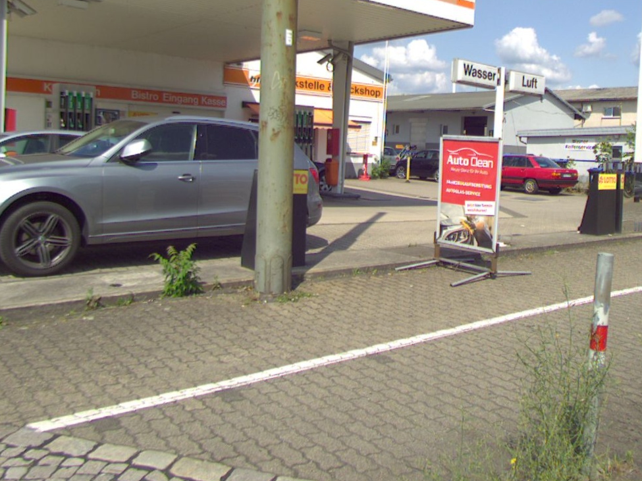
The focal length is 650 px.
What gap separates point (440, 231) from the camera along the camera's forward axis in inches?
301

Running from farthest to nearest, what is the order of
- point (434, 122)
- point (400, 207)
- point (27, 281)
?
point (434, 122)
point (400, 207)
point (27, 281)

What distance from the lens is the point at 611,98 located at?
6146 cm

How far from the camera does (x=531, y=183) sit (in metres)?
24.0

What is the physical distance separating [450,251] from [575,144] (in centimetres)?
2929

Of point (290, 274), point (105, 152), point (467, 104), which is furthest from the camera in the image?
point (467, 104)

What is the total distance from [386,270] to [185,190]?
241cm

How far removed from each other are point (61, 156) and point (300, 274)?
279 cm

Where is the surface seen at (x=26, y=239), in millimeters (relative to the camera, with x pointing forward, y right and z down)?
(6650, -2871, -27)

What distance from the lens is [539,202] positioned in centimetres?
1942

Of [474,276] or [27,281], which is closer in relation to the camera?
[27,281]

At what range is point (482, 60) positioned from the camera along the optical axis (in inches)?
331

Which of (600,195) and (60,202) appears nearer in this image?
(60,202)

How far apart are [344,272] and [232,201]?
5.80ft

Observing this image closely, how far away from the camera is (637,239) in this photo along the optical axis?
34.9 ft

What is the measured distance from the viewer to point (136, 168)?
713cm

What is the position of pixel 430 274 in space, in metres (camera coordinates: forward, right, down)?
(7.08, 1.20, 0.35)

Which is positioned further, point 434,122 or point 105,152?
point 434,122

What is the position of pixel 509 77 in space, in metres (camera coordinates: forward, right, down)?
(8.79, 2.64, -2.18)

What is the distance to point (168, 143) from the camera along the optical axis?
28.1 feet

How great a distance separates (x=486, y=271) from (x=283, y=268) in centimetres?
239

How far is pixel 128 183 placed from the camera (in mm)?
7065

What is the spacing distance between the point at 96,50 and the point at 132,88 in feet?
5.18
